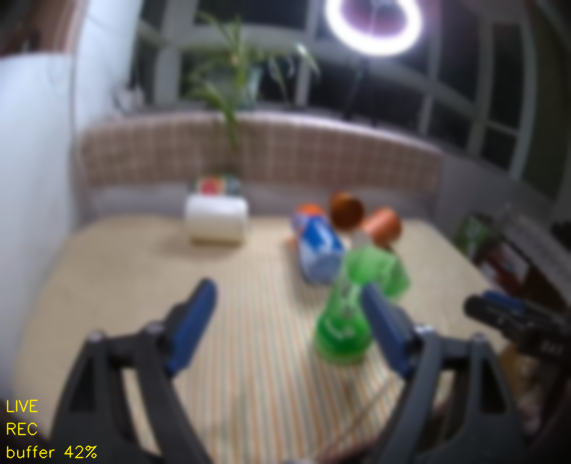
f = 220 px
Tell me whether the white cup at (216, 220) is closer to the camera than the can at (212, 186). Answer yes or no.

Yes

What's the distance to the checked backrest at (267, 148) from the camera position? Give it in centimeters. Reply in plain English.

In this image, the depth of the checked backrest at (267, 148) is roughly 41.6 cm.

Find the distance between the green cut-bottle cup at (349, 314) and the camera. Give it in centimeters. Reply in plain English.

The estimated depth of the green cut-bottle cup at (349, 314) from the camera is 17.0 cm.

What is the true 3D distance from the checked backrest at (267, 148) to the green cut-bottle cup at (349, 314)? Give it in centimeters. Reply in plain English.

Taking depth into account, the checked backrest at (267, 148) and the green cut-bottle cup at (349, 314) are 34.9 cm apart.

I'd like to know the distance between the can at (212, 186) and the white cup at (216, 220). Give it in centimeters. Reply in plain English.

distance from the can at (212, 186) to the white cup at (216, 220) is roughly 9.2 cm

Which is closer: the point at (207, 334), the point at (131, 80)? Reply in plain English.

Between the point at (207, 334) and the point at (131, 80), the one closer to the camera is the point at (207, 334).

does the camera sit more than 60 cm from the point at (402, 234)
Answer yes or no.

No

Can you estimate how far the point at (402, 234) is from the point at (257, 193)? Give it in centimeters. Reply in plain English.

The point at (402, 234) lies at a distance from the point at (257, 193) of about 34.0 cm.

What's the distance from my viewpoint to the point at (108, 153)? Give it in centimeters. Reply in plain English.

The point at (108, 153) is at a depth of 33.8 cm.

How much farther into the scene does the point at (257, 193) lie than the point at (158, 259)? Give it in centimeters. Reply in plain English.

Along the optical axis, the point at (257, 193) lies beyond the point at (158, 259) by 16.1 cm.

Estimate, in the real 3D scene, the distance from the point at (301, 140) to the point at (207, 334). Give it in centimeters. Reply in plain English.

The distance separating the point at (301, 140) and the point at (207, 334) is roughly 37.7 cm.

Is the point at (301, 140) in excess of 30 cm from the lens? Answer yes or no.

Yes

